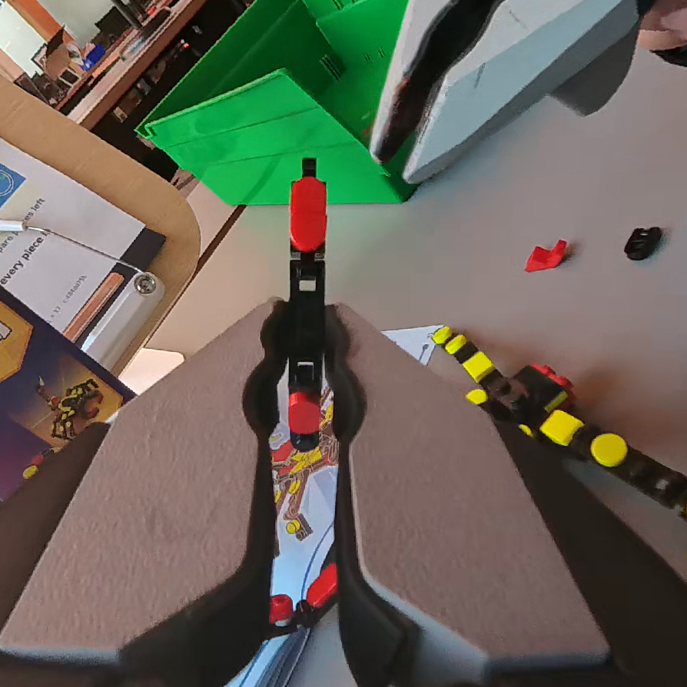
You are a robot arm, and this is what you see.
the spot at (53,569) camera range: 7 centimeters
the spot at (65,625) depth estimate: 6 centimeters
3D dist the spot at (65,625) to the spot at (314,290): 9 centimeters
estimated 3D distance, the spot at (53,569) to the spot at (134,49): 235 centimeters
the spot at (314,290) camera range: 14 centimeters
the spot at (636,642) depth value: 7 centimeters
